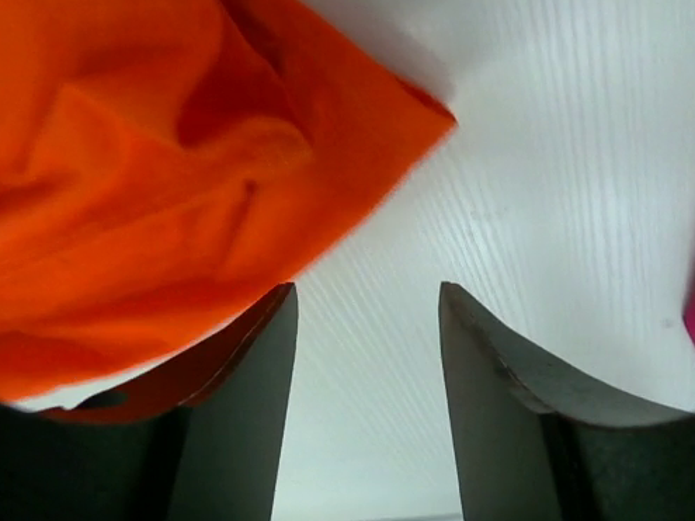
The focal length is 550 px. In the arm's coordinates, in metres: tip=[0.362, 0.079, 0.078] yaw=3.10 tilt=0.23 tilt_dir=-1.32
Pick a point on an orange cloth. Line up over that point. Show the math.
Orange cloth: at (136, 106)
Where the gripper would land: (377, 186)
Error right in the picture: about -0.072 m
Error up in the picture: about 0.034 m
Picture right, in the arm's axes = (cos(yaw), sin(yaw)) = (cos(3.10), sin(3.10)) = (-0.999, 0.042)
Picture up, in the arm's axes = (-sin(yaw), cos(yaw)) = (-0.042, -0.999)
Move = error right * picture right + error up * picture up = -0.072 * (-0.999, 0.042) + 0.034 * (-0.042, -0.999) = (0.070, -0.037) m
Target = tip + move = (0.362, 0.079) + (0.070, -0.037) = (0.432, 0.042) m
Length of the move = sqrt(0.070^2 + (-0.037)^2) = 0.079 m
Already lined up (within 0.02 m)? 0.079 >= 0.02, so no
